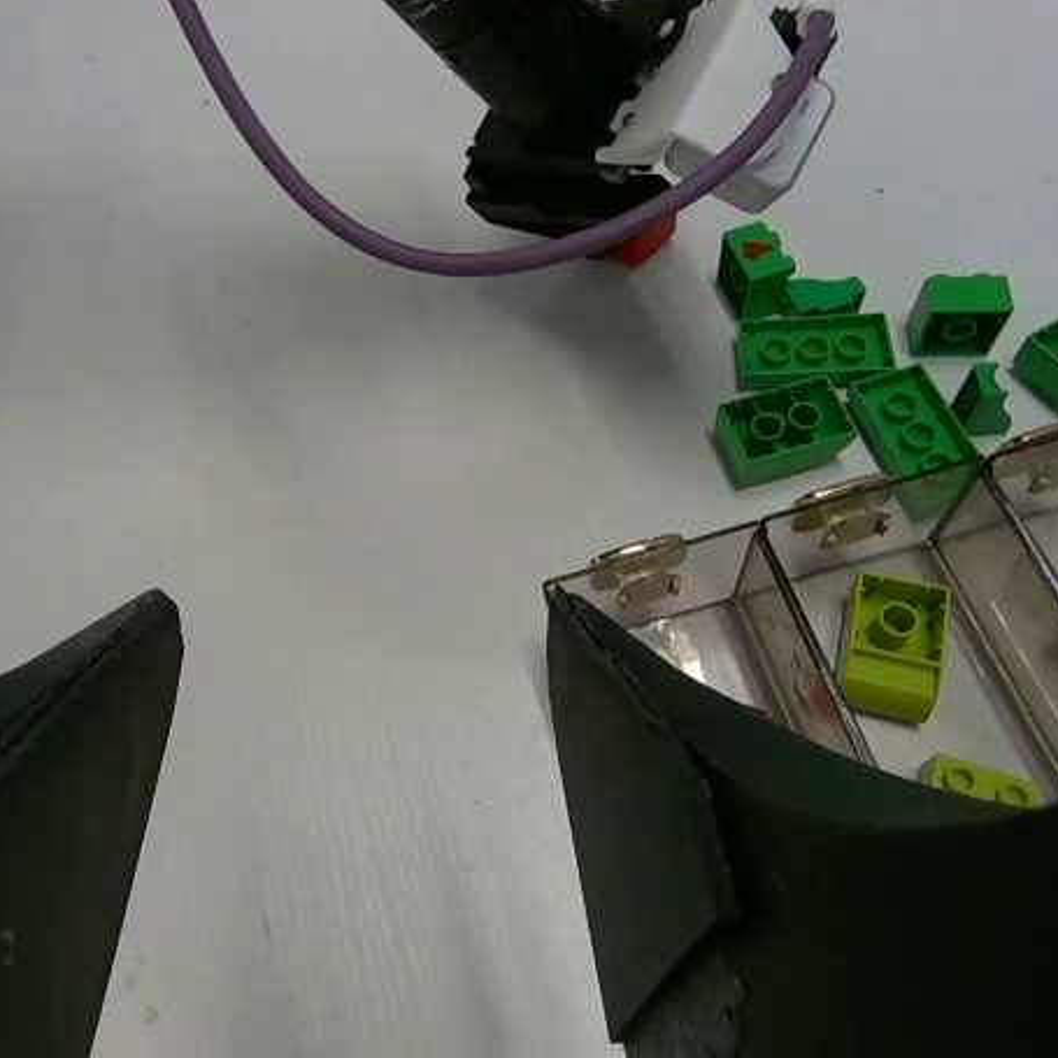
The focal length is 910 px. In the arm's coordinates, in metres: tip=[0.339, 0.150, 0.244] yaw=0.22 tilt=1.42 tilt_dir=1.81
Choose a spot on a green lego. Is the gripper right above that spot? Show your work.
Green lego: pixel (961, 312)
Spot straight below the gripper: (483, 856)
Offset right in the picture ~ 0.214 m
Offset up in the picture ~ 0.203 m
Picture right, in the arm's axes = (cos(yaw), sin(yaw)) = (cos(0.22), sin(0.22)) = (0.976, 0.218)
Picture up, in the arm's axes = (-sin(yaw), cos(yaw)) = (-0.218, 0.976)
Move = offset right * picture right + offset up * picture up = 0.214 * (0.976, 0.218) + 0.203 * (-0.218, 0.976) = (0.165, 0.245) m
Goal = tip + move = (0.339, 0.150) + (0.165, 0.245) = (0.504, 0.395) m
Length of the move = sqrt(0.165**2 + 0.245**2) = 0.295 m
Lined up (within 0.02 m)? 0.295 >= 0.02, so no
